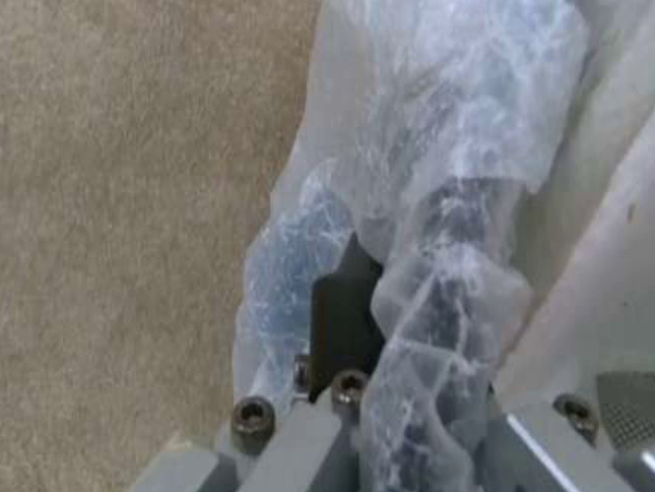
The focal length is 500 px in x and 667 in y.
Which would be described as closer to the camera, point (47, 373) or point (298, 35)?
point (47, 373)

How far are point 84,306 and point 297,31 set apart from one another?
0.739 feet

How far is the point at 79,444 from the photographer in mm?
335

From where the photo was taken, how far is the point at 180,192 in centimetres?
37.3

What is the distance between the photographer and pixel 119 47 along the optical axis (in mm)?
384

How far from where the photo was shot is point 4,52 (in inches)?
14.59

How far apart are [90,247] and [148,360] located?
7.5cm

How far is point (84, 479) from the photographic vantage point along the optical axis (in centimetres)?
33.1

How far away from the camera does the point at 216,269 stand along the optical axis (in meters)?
0.367

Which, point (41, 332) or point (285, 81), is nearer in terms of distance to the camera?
point (41, 332)

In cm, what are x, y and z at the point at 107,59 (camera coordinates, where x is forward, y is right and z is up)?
(38.1, -16.9, 10.7)

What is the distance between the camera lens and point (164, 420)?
345mm

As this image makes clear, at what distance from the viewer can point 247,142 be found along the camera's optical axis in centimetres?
38.6

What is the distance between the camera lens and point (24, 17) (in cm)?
37.7

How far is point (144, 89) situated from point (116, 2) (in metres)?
0.059

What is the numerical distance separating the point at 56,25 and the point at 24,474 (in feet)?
0.808

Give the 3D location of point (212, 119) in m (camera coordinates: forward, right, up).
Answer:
(0.385, -0.088, 0.073)

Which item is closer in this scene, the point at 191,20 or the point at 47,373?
the point at 47,373

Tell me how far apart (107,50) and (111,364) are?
0.179 metres

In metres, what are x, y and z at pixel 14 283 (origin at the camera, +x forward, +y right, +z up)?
(0.346, -0.220, -0.020)

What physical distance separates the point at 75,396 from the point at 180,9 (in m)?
0.233
